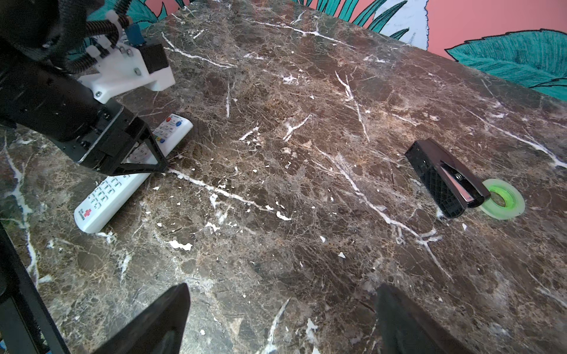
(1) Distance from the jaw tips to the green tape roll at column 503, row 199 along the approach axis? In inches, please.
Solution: 6.3 inches.
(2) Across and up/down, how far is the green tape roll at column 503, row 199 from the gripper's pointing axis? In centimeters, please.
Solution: Right 29.6 centimeters, down 4.8 centimeters.
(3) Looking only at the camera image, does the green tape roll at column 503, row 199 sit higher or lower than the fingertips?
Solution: Higher.
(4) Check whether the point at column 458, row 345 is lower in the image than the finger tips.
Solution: Yes.
